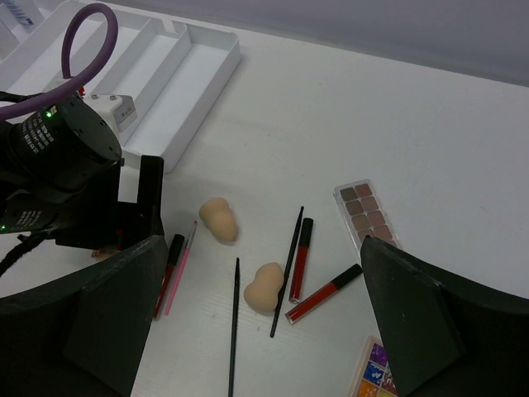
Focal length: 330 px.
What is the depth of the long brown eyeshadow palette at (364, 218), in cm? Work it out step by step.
True span ≈ 5.2 cm
Endpoints: (346, 226), (383, 211)
Apparent span = √((383 - 346)² + (226 - 211)²) = 40 px
Depth = focal length × true span / apparent span = 330 × 5.2 / 40 = 42.9 cm
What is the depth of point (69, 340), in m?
0.077
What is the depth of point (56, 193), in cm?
22.2
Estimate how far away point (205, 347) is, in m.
0.352
